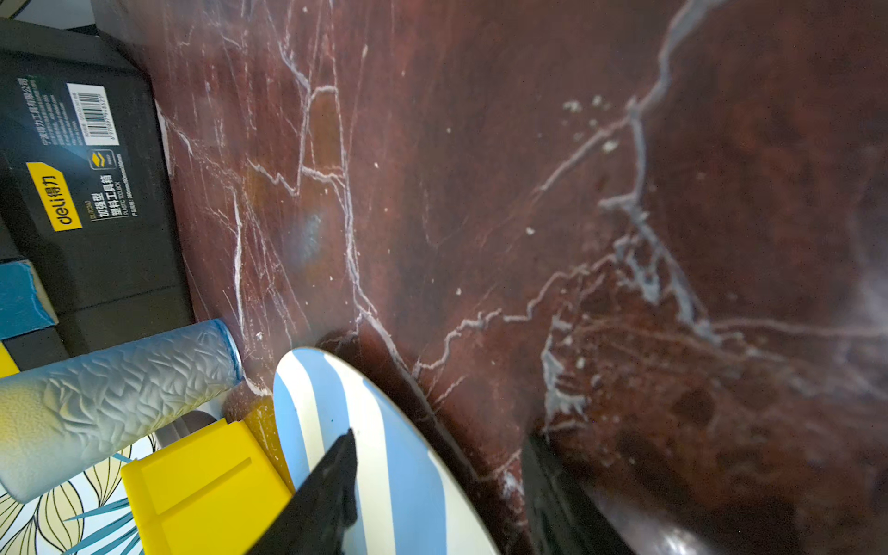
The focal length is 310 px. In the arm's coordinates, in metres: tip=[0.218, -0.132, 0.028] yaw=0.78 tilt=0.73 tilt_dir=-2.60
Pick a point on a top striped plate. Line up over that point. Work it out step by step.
Top striped plate: pixel (334, 390)
Where the gripper would land: (472, 410)
Offset right in the picture ≈ -0.079 m
Offset up in the picture ≈ -0.026 m (as if seen from straight overhead; perspective puts the point's pixel above the landing spot)
Picture right, in the arm's axes = (cos(yaw), sin(yaw)) = (cos(0.78), sin(0.78)) = (0.711, 0.703)
Picture up, in the arm's axes = (-sin(yaw), cos(yaw)) = (-0.703, 0.711)
Move = offset right · picture right + offset up · picture up = -0.079 · (0.711, 0.703) + (-0.026) · (-0.703, 0.711) = (-0.038, -0.074) m
Target = tip + move = (0.218, -0.132) + (-0.038, -0.074) = (0.180, -0.206) m
Distance to move = √((-0.038)² + (-0.074)²) = 0.083 m
Already lined up (within 0.02 m)? 0.083 ≥ 0.02, so no
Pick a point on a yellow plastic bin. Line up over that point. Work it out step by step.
Yellow plastic bin: pixel (208, 494)
Where the gripper would land: (472, 410)
Offset right in the picture ≈ -0.242 m
Offset up in the picture ≈ -0.185 m
Picture right, in the arm's axes = (cos(yaw), sin(yaw)) = (cos(0.78), sin(0.78)) = (0.711, 0.703)
Picture up, in the arm's axes = (-sin(yaw), cos(yaw)) = (-0.703, 0.711)
Move = offset right · picture right + offset up · picture up = -0.242 · (0.711, 0.703) + (-0.185) · (-0.703, 0.711) = (-0.042, -0.302) m
Target = tip + move = (0.218, -0.132) + (-0.042, -0.302) = (0.176, -0.434) m
Distance to move = √((-0.042)² + (-0.302)²) = 0.305 m
Already lined up (within 0.02 m)? 0.305 ≥ 0.02, so no
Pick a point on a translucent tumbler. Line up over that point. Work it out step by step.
Translucent tumbler: pixel (81, 405)
Where the gripper would land: (472, 410)
Offset right in the picture ≈ -0.256 m
Offset up in the picture ≈ -0.071 m
Picture right, in the arm's axes = (cos(yaw), sin(yaw)) = (cos(0.78), sin(0.78)) = (0.711, 0.703)
Picture up, in the arm's axes = (-sin(yaw), cos(yaw)) = (-0.703, 0.711)
Move = offset right · picture right + offset up · picture up = -0.256 · (0.711, 0.703) + (-0.071) · (-0.703, 0.711) = (-0.132, -0.230) m
Target = tip + move = (0.218, -0.132) + (-0.132, -0.230) = (0.086, -0.362) m
Distance to move = √((-0.132)² + (-0.230)²) = 0.265 m
Already lined up (within 0.02 m)? 0.265 ≥ 0.02, so no
